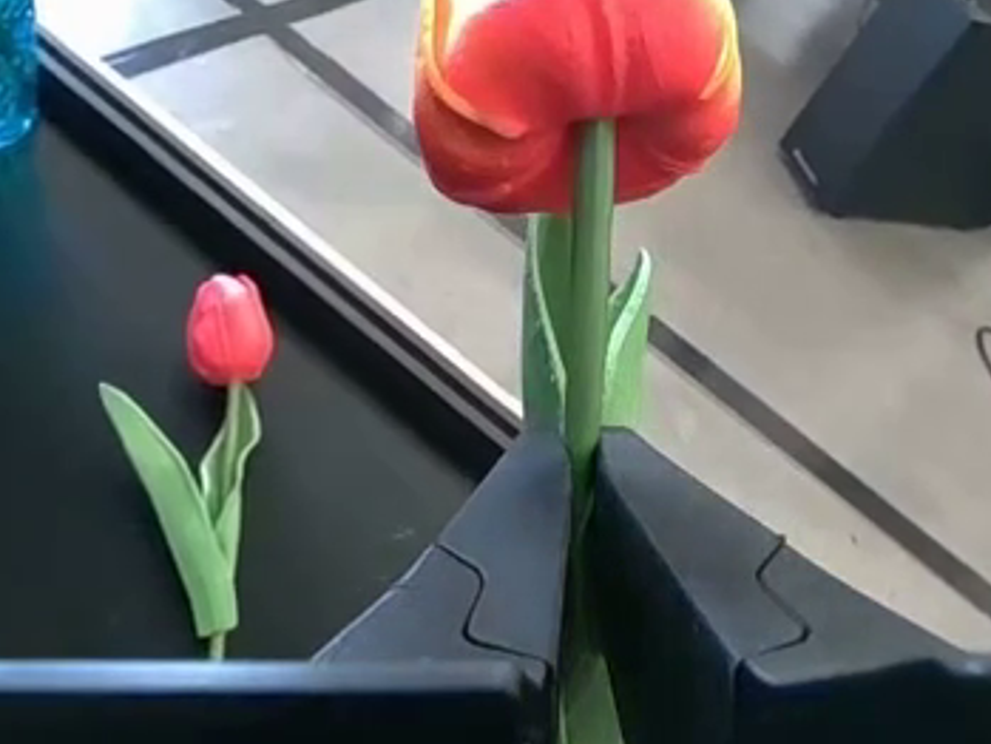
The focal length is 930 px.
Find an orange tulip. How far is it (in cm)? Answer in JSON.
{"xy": [577, 9], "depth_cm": 9.3}
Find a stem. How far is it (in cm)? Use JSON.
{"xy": [589, 259], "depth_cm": 10.3}
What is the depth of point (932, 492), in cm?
173.3
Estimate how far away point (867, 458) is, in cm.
173.1
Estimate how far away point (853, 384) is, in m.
1.849
